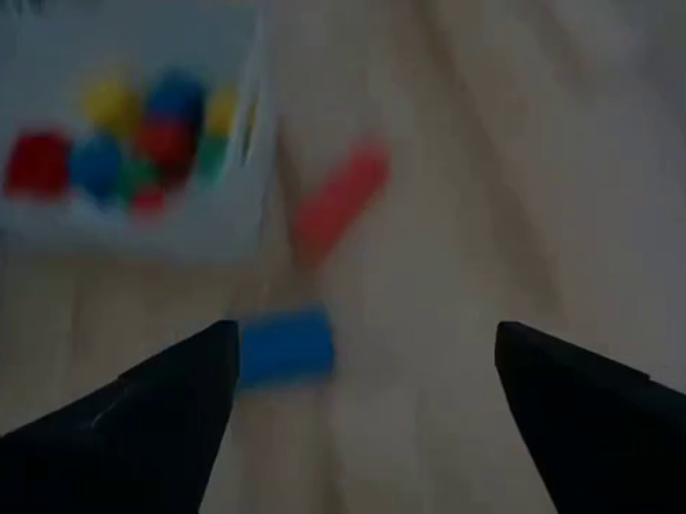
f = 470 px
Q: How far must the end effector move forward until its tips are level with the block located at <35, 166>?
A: 211 millimeters
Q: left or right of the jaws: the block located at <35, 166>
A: left
